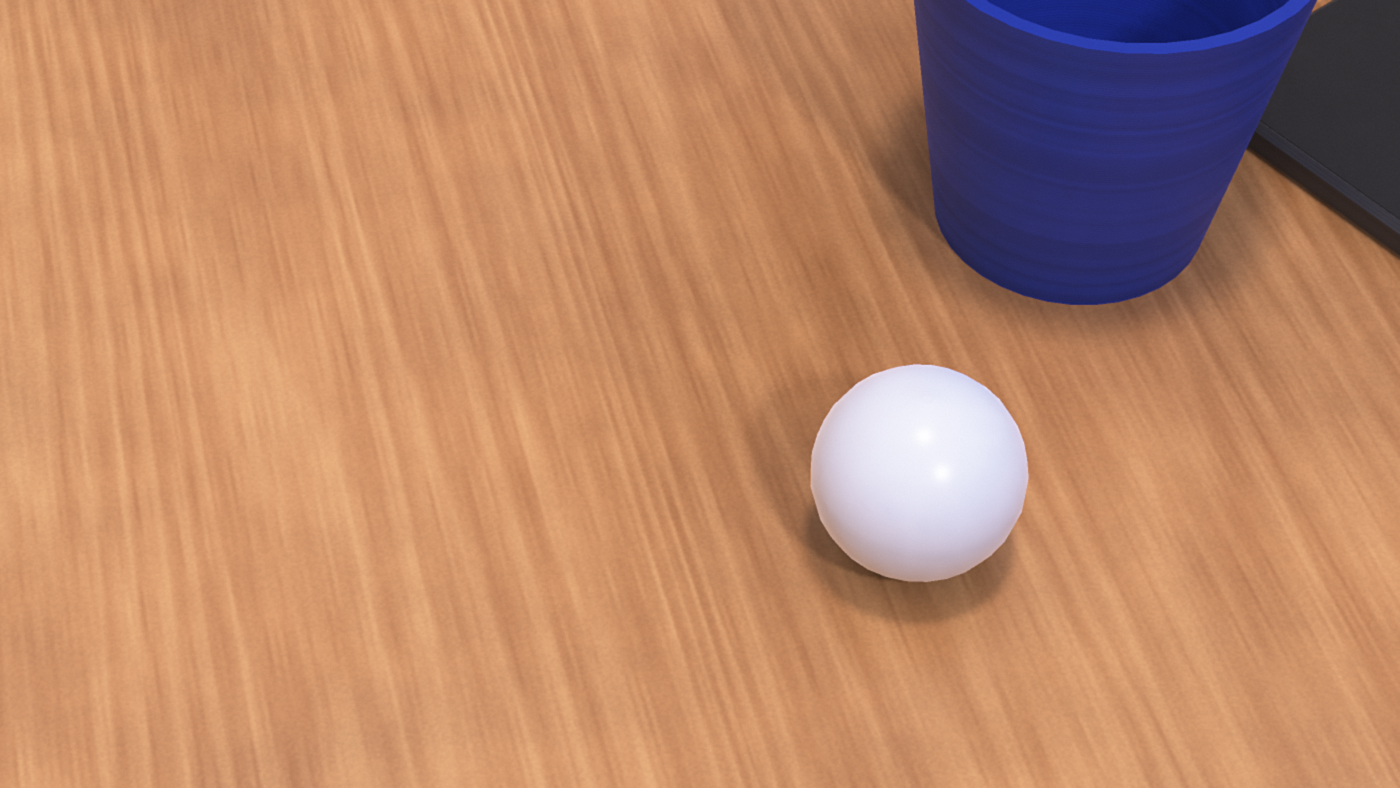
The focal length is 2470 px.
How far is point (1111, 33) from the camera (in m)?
0.530
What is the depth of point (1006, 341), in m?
0.503
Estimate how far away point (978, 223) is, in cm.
50.3
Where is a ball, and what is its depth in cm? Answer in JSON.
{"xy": [919, 473], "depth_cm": 43.3}
